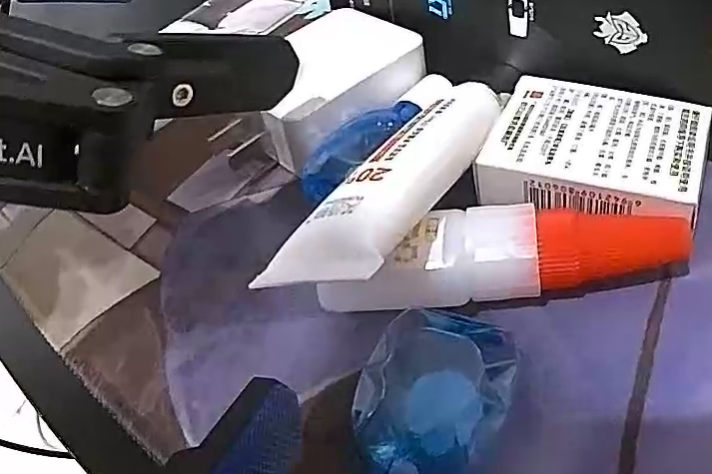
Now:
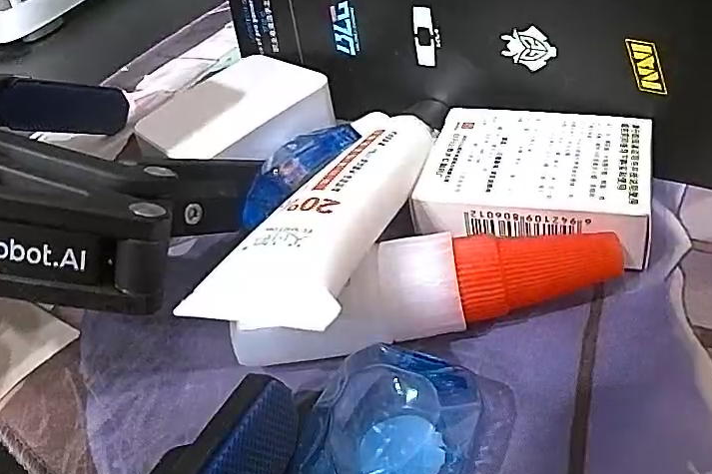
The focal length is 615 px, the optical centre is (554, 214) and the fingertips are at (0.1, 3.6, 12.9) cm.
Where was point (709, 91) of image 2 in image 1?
out of view
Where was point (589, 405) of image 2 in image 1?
[647, 384]
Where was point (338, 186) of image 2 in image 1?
[392, 154]
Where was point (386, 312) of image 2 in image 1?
[468, 275]
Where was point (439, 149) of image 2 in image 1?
[506, 116]
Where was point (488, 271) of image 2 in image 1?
[564, 244]
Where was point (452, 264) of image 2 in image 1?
[533, 235]
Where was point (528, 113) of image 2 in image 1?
[596, 88]
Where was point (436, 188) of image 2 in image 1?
[500, 154]
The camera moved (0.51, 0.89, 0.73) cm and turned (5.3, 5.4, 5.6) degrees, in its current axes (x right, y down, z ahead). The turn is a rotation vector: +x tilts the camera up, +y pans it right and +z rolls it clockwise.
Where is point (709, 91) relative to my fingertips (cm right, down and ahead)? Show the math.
Match in image 1: out of view, so can't triangulate
Depth ~ 15.5 cm
Right of the camera ~ 4.1 cm
Down from the camera ~ -3.2 cm
Offset = (right, down, depth) - fingertips = (4.1, -3.2, 15.5) - (0.1, 3.6, 12.9) = (4.0, -6.8, 2.6) cm
Would the fingertips close on that exact spot? no
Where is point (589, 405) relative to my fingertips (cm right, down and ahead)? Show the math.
Match in image 1: (647, 384)
Lens distortion: small
Without the rotation = (647, 384) rotated by (-5.3, -5.4, -5.6) degrees = (609, 437)
Parallax in y = 437 - 405 = 32 px
Pixels from centre = 437 - 214 = 223 px
Depth = (focal length * move down - pixels from centre * move ahead) / parallax = (615 * 0.89 - 223 * 0.73) / 32 = (547.35 - 162.79) / 32 = 384.56 / 32 = 12.0 cm
Right of the camera ~ 0.7 cm
Down from the camera ~ 3.9 cm
Offset = (right, down, depth) - fingertips = (0.7, 3.9, 12.0) - (0.1, 3.6, 12.9) = (0.6, 0.3, -0.9) cm
Would the fingertips close on that exact spot? yes
